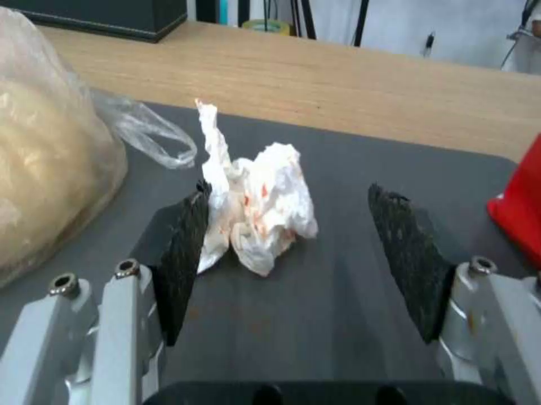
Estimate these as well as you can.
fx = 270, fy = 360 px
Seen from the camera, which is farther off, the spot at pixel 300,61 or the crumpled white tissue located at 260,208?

Looks like the spot at pixel 300,61.

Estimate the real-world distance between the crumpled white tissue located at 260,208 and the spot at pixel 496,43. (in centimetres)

Close to 330.5 cm.

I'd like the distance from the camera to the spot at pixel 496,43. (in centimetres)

Estimated at 246.8 cm.

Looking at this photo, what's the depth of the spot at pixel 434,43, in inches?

Around 99.1 in.

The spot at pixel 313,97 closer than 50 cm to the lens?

Yep.

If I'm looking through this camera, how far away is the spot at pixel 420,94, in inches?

Its depth is about 12.3 in.

